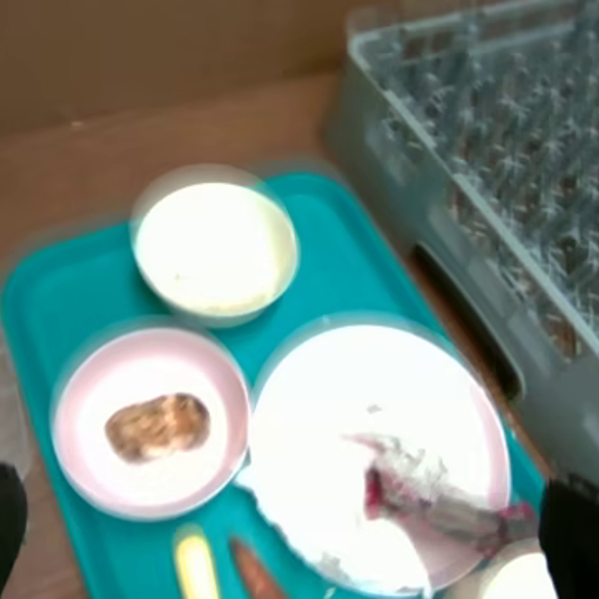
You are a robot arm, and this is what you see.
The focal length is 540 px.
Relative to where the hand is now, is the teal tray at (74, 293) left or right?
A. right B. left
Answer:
B
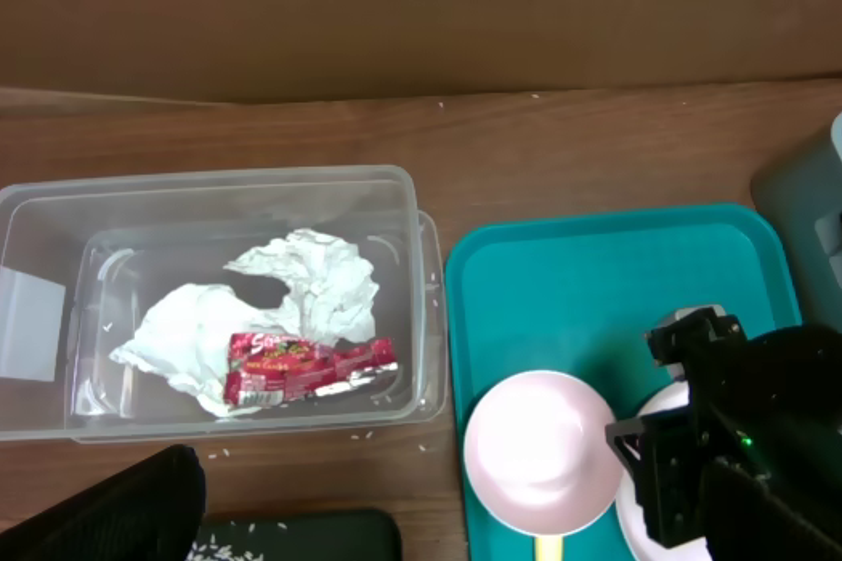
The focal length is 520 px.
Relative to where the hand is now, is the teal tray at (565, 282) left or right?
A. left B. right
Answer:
B
